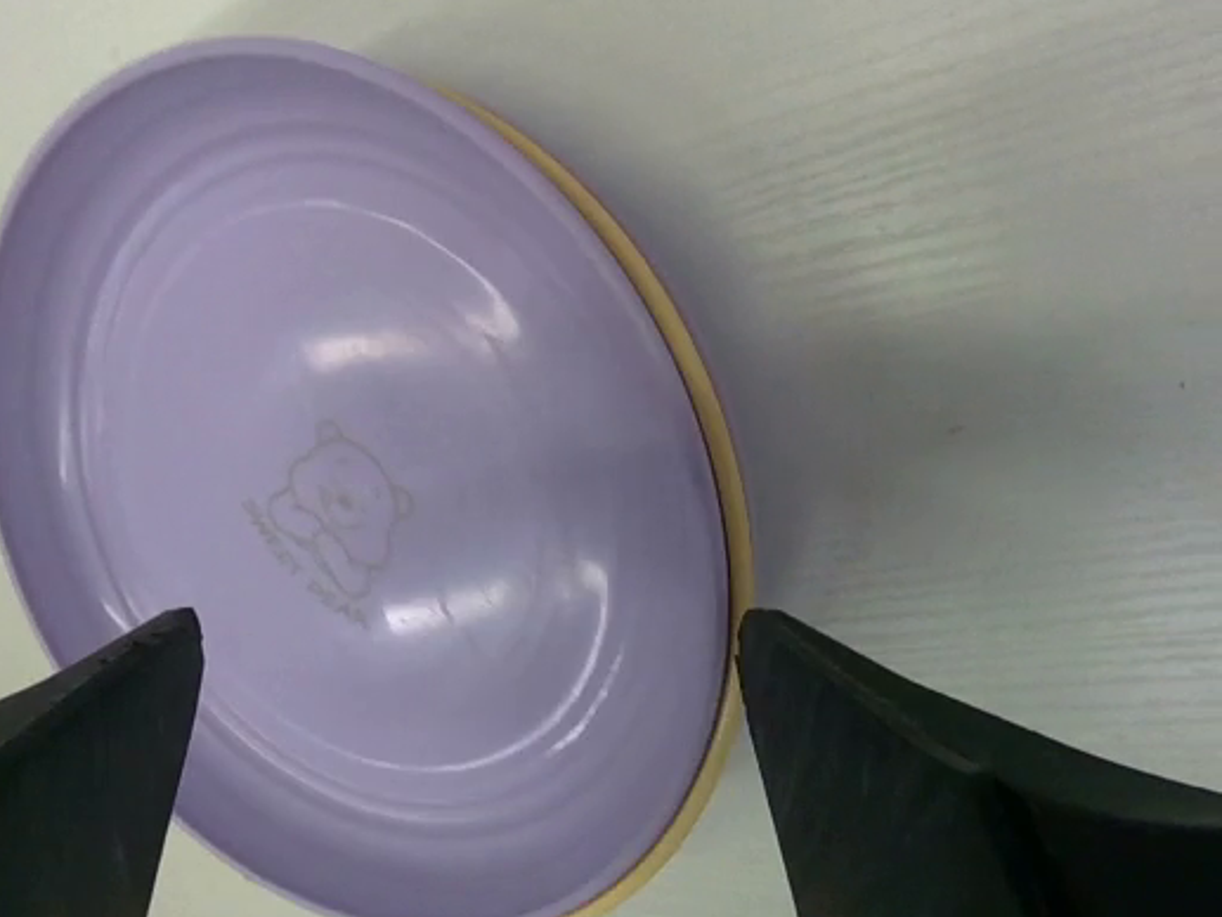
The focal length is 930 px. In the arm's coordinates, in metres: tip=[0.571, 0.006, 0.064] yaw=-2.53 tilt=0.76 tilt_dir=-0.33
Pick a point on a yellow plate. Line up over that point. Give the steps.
Yellow plate: pixel (547, 164)
Spot straight below the gripper: (595, 545)
Gap right in the picture: about -0.005 m
Gap up in the picture: about 0.076 m
Picture right, in the arm's axes = (cos(yaw), sin(yaw)) = (cos(-2.53), sin(-2.53)) = (-0.819, -0.574)
Picture up, in the arm's axes = (-sin(yaw), cos(yaw)) = (0.574, -0.819)
Move = gap right * picture right + gap up * picture up = -0.005 * (-0.819, -0.574) + 0.076 * (0.574, -0.819) = (0.048, -0.059) m
Target = tip + move = (0.571, 0.006) + (0.048, -0.059) = (0.619, -0.053) m
Distance to move = sqrt(0.048^2 + (-0.059)^2) = 0.076 m
Lined up to begin with (within 0.02 m)? 0.076 >= 0.02, so no
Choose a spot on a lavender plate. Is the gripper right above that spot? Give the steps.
Lavender plate: pixel (327, 388)
Spot straight below the gripper: (595, 545)
Gap right in the picture: about -0.067 m
Gap up in the picture: about 0.030 m
Picture right, in the arm's axes = (cos(yaw), sin(yaw)) = (cos(-2.53), sin(-2.53)) = (-0.819, -0.574)
Picture up, in the arm's axes = (-sin(yaw), cos(yaw)) = (0.574, -0.819)
Move = gap right * picture right + gap up * picture up = -0.067 * (-0.819, -0.574) + 0.030 * (0.574, -0.819) = (0.072, 0.014) m
Target = tip + move = (0.571, 0.006) + (0.072, 0.014) = (0.643, 0.020) m
Distance to move = sqrt(0.072^2 + 0.014^2) = 0.073 m
Lined up (within 0.02 m)? 0.073 >= 0.02, so no
